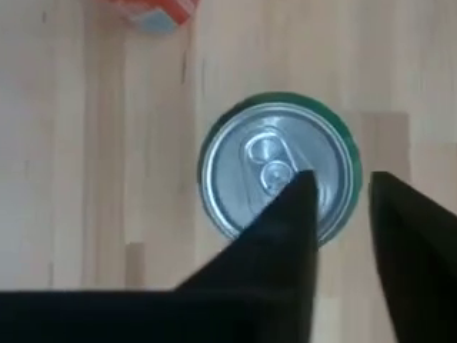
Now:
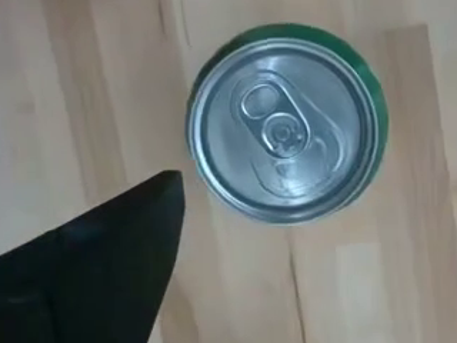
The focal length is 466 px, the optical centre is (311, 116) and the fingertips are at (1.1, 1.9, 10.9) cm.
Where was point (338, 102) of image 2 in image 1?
[324, 160]
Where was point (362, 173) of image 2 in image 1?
[336, 217]
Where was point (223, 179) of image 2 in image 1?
[225, 211]
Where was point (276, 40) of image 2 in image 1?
[282, 104]
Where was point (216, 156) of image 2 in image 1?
[221, 191]
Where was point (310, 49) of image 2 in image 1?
[309, 115]
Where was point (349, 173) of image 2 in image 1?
[326, 215]
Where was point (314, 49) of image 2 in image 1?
[312, 116]
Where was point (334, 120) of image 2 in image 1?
[319, 173]
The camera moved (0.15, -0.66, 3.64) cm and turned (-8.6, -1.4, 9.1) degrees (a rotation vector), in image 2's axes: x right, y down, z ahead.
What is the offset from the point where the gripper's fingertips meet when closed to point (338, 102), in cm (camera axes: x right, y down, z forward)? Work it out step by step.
In image 1: (324, 160)
Lens distortion: small
Without the rotation = (324, 160) rotated by (8.6, 1.4, -9.1) degrees = (337, 87)
Shift in y = 87 - 102 = -15 px
Pixels from centre = 87 - 116 = -29 px
Depth = (focal length * move down - pixels from centre * move ahead) / shift = (466 * (-0.66) - (-29) * 3.64) / (-15) = (-307.56 - (-105.56)) / (-15) = -202 / (-15) = 13.5 cm
Right of the camera = (x - centre x) * depth / focal length = (338 - 311) * 13.5 / 466 = 0.8 cm
Down from the camera = (y - centre y) * depth / focal length = (102 - 116) * 13.5 / 466 = -0.4 cm
Offset = (right, down, depth) - fingertips = (0.8, -0.4, 13.5) - (1.1, 1.9, 10.9) = (-0.3, -2.3, 2.6) cm
Between the fingers? no
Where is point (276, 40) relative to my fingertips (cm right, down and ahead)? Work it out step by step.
In image 1: (282, 104)
Lens distortion: small, but the parallax is too slight for a reliable depth
Depth by eye ≈ 13.2 cm
Right of the camera = (x - centre x) * depth / focal length = (276 - 311) * 13.2 / 466 = -1.0 cm
Down from the camera = (y - centre y) * depth / focal length = (40 - 116) * 13.2 / 466 = -2.2 cm
Offset = (right, down, depth) - fingertips = (-1.0, -2.2, 13.2) - (1.1, 1.9, 10.9) = (-2.1, -4.1, 2.3) cm
Between the fingers? no
